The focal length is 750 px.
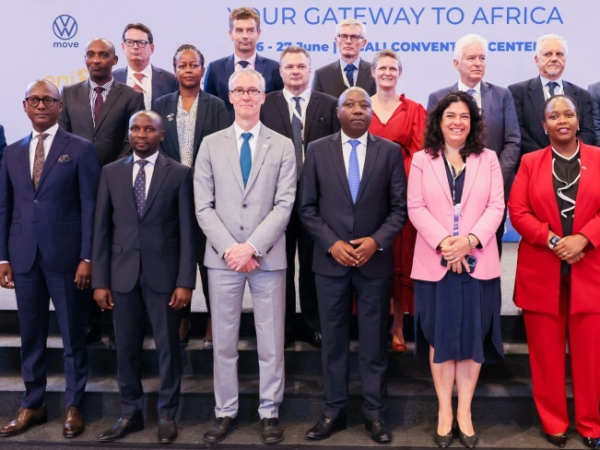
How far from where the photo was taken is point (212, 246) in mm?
3510

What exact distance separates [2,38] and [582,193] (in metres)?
5.62

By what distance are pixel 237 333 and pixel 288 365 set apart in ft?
1.91

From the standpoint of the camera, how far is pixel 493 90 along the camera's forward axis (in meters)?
3.84

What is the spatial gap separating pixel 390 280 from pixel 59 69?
461 centimetres

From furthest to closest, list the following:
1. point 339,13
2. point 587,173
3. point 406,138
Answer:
point 339,13
point 406,138
point 587,173

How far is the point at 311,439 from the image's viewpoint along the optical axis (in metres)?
3.49

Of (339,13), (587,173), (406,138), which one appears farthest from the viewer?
(339,13)

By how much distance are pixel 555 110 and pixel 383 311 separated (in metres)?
1.20

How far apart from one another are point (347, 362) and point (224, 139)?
119 centimetres

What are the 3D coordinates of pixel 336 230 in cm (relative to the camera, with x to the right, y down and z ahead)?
(17, 3, 345)

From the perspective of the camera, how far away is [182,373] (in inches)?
157

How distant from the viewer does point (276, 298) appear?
349cm

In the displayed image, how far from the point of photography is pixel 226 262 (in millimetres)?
3444

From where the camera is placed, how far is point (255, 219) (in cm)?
346

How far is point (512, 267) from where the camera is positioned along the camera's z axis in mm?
5767

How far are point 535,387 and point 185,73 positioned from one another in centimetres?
235

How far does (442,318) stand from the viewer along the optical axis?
3314 mm

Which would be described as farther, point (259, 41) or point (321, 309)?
point (259, 41)

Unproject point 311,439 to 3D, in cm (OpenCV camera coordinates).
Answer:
(6, 99, 349)

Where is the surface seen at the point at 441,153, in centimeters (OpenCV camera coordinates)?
(65, -33, 340)

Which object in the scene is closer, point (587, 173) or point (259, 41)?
point (587, 173)
